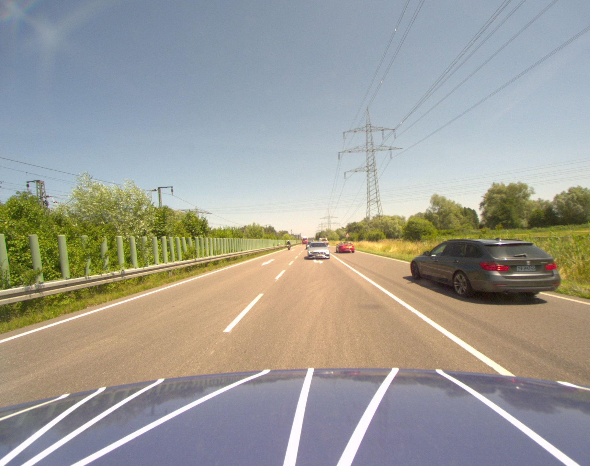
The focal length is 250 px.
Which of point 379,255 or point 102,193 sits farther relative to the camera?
point 379,255

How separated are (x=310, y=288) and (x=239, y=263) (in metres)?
12.3

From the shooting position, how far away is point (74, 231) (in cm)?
1076

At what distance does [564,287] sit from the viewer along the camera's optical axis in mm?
3695

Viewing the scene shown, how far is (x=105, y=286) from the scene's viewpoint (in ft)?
26.7

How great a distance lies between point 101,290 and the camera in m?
8.32

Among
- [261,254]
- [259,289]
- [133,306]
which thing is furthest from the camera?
[261,254]

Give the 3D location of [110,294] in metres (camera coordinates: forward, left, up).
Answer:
(8.70, 6.09, -2.09)

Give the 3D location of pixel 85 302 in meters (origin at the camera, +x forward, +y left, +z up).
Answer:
(7.74, 6.12, -2.07)

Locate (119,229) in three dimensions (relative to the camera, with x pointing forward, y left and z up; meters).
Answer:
(12.39, 8.16, 0.14)

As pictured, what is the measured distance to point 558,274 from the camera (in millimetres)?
3708

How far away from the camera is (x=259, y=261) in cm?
2158

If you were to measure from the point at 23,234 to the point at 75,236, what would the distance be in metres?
2.58

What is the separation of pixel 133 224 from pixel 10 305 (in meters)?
8.90

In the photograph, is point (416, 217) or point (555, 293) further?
point (416, 217)

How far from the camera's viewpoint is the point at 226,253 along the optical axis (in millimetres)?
19845

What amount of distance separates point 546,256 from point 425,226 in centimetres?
3571

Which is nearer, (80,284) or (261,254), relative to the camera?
(80,284)

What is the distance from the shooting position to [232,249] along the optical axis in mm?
21629

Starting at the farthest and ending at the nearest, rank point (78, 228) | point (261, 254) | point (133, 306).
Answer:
point (261, 254) → point (78, 228) → point (133, 306)

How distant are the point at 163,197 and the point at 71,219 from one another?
15.9 meters

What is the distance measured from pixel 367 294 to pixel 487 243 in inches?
365

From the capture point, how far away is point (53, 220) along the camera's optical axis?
10777 millimetres
